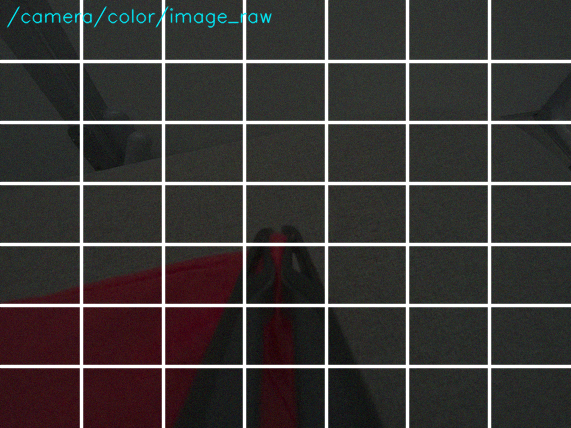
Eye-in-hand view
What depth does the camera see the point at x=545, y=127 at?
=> It's roughly 72.7 cm from the lens.
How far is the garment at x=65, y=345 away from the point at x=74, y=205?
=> My estimate is 12.0 cm.
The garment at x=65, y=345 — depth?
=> Around 13.7 cm.
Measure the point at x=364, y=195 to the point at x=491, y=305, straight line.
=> Roughly 10.0 cm in a straight line.
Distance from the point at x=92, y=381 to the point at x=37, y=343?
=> Looks like 3.8 cm.
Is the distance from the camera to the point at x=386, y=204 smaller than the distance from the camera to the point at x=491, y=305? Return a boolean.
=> false
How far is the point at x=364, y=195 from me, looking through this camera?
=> The camera is 21.7 cm from the point at x=364, y=195.
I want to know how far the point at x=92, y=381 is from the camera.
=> Maybe 12.8 cm.
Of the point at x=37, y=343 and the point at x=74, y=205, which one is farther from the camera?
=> the point at x=74, y=205
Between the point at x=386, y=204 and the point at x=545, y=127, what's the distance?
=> Approximately 78.3 cm.
